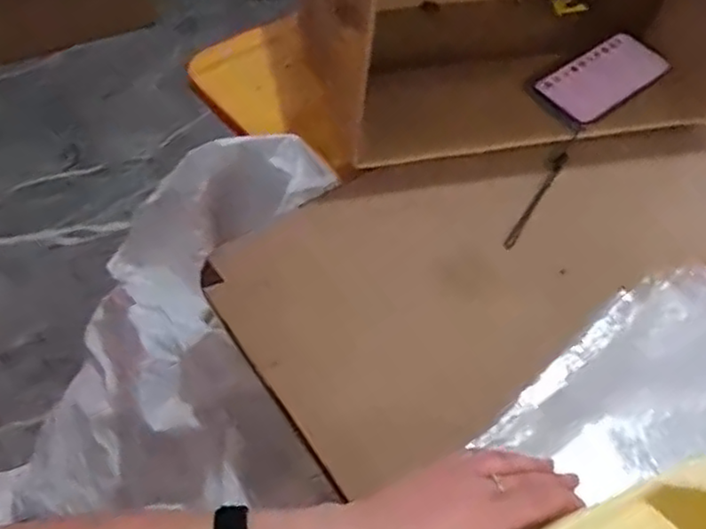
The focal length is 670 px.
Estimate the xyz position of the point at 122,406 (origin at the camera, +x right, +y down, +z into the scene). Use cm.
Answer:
(-26.9, 16.5, 77.8)

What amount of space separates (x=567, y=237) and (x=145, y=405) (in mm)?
445

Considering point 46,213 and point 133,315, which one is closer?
point 133,315

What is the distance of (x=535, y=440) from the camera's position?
20.54 inches

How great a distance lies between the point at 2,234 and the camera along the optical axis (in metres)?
1.436

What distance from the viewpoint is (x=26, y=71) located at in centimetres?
163.4

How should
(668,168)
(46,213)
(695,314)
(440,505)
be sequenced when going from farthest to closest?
1. (46,213)
2. (668,168)
3. (695,314)
4. (440,505)

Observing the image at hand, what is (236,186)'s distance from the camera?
0.721m

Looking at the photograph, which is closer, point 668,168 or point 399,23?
point 668,168

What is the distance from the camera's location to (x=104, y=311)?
842 mm

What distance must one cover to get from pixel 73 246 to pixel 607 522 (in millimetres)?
1308

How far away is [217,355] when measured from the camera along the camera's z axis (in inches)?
26.28

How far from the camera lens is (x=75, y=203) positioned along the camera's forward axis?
154.1cm

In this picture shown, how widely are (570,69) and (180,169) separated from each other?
0.445 m

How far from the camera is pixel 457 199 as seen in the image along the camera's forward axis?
662 mm

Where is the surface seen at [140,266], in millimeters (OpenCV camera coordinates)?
(-244, 2, 766)

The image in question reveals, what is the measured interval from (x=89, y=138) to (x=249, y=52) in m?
1.043

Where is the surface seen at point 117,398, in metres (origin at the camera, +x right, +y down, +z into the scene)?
(-0.274, 0.155, 0.779)

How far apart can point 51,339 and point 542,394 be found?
1.075 metres

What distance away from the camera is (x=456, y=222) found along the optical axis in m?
0.638

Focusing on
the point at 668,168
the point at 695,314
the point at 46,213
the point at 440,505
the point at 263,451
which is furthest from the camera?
the point at 46,213

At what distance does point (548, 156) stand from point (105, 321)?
55.4cm

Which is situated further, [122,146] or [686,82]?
[122,146]
